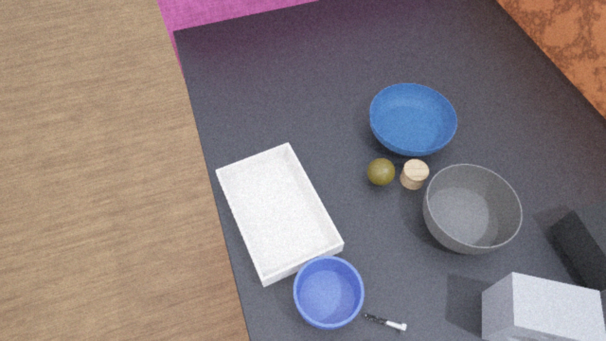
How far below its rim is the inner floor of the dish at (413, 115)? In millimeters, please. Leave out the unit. 36
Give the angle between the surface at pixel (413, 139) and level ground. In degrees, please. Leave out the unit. 0
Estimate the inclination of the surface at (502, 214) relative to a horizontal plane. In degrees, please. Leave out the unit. 69
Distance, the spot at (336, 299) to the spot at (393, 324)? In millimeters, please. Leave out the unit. 79
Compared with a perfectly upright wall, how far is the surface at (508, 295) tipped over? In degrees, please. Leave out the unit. 1
